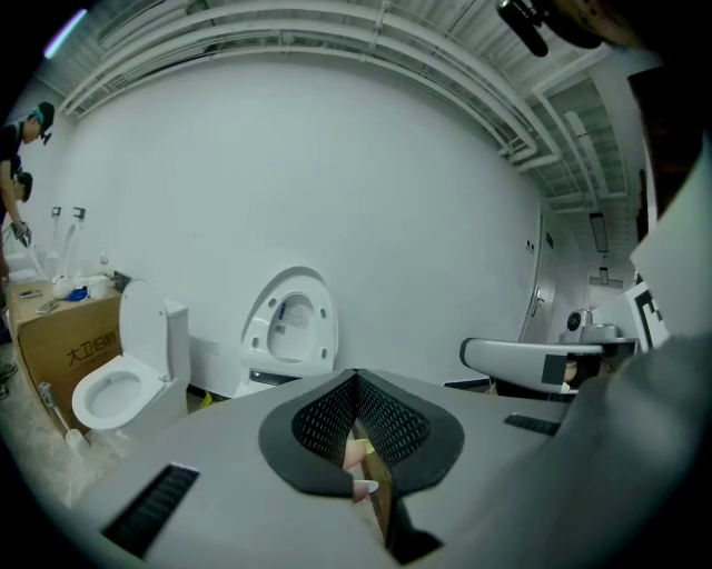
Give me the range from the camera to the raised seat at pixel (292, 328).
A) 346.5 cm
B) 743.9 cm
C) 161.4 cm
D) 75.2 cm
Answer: D
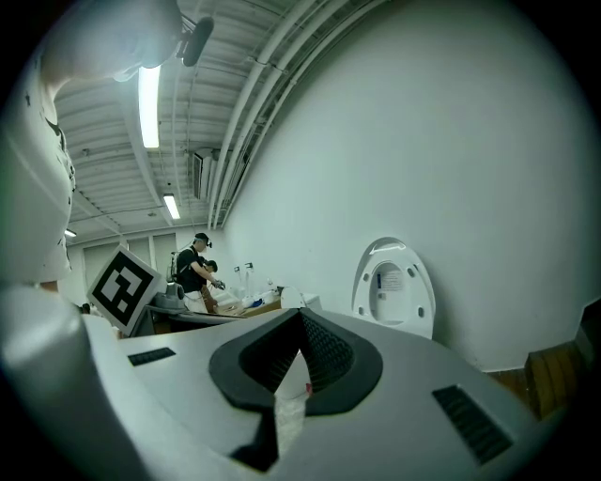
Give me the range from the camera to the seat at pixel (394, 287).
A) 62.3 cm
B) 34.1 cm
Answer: A
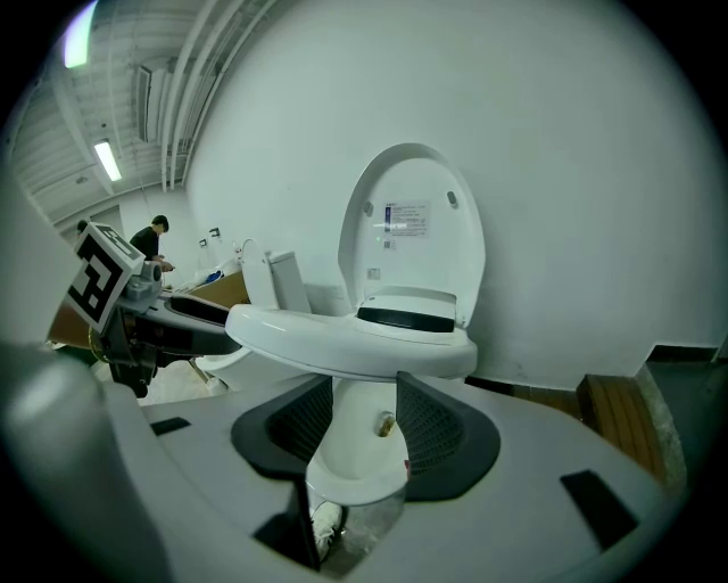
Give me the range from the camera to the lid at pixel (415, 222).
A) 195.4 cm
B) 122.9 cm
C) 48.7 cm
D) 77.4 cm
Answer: C
